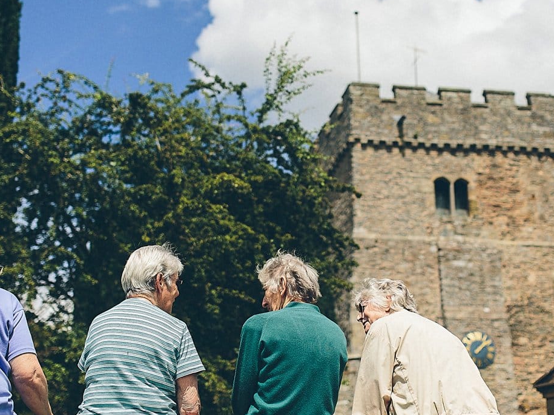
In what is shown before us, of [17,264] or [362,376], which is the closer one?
[362,376]

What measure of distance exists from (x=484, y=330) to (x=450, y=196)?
15.2 ft

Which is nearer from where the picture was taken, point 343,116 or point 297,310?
point 297,310

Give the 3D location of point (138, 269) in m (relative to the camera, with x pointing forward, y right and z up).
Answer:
(5.28, -0.82, -0.37)

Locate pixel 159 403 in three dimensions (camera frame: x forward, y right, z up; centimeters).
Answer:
(502, -66, -111)

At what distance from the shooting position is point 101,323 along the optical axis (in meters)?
5.11

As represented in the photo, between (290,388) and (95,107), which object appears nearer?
(290,388)

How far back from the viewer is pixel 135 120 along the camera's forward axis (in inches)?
789

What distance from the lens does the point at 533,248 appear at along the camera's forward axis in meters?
27.7

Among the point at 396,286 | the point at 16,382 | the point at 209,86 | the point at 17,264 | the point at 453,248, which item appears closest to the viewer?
the point at 16,382

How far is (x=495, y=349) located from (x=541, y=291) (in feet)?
9.27

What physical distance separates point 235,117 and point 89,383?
52.3ft

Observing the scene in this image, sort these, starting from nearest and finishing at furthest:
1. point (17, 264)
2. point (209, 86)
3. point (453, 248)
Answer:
point (17, 264), point (209, 86), point (453, 248)

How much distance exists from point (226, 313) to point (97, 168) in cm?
412

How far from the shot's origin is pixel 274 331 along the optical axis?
512cm

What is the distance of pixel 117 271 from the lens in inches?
746

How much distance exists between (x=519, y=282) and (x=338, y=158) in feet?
24.1

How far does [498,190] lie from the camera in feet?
92.8

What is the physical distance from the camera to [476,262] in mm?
26978

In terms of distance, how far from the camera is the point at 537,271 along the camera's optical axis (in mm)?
27461

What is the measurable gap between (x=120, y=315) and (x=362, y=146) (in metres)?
23.6

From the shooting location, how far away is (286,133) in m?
20.8

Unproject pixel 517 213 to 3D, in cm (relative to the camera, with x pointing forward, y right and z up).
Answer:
(2805, 794, -20)
